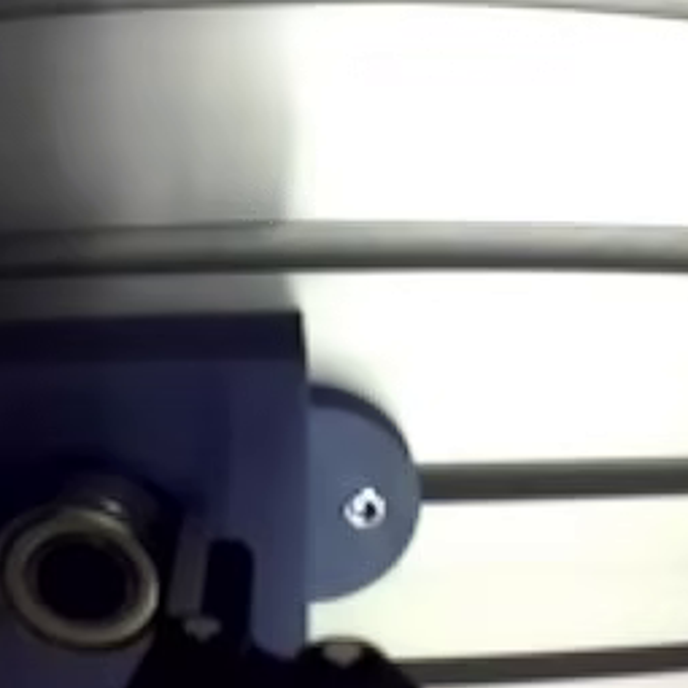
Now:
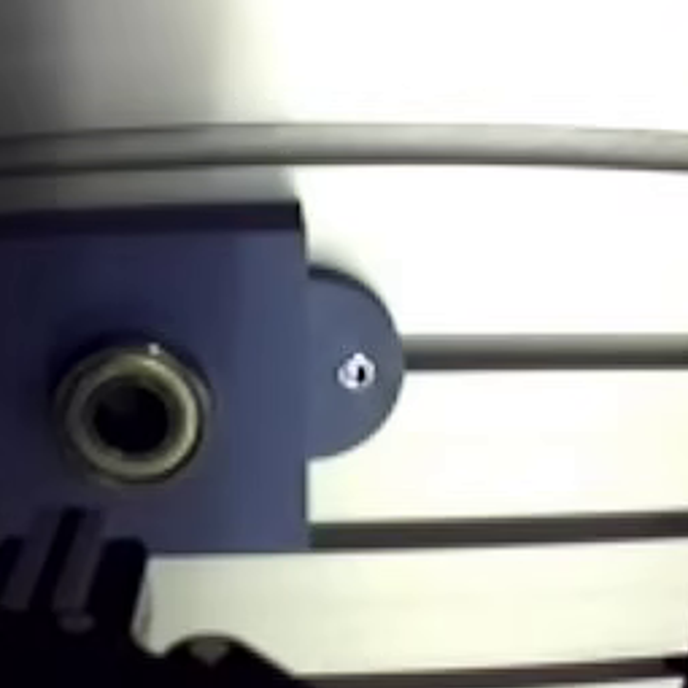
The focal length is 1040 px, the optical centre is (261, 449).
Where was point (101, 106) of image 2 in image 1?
[75, 203]
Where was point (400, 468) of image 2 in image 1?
[416, 605]
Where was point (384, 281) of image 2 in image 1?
[400, 399]
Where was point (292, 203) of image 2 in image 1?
[294, 315]
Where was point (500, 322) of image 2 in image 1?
[536, 447]
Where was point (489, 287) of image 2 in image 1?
[524, 408]
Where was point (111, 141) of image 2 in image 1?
[88, 241]
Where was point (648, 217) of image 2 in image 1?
out of view
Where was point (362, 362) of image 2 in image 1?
[372, 498]
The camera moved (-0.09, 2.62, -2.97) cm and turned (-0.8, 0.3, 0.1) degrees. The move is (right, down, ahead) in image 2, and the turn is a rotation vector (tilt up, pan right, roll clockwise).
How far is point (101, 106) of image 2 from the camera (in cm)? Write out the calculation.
In image 1: (75, 203)
Lens distortion: too large to triangulate
Depth ≈ 21.5 cm
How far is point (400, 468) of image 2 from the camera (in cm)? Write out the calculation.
In image 1: (416, 605)
Lens distortion: small
Without the rotation = (416, 605) rotated by (0.8, -0.3, -0.1) degrees = (410, 590)
Shift in y = 590 - 468 = 122 px
Pixels from centre = 590 - 449 = 141 px
Depth = (focal length * move down - pixels from centre * move ahead) / shift = (1040 * 2.62 - 141 * (-2.97)) / 122 = (2724.8 - (-418.77)) / 122 = 3143.57 / 122 = 25.8 cm
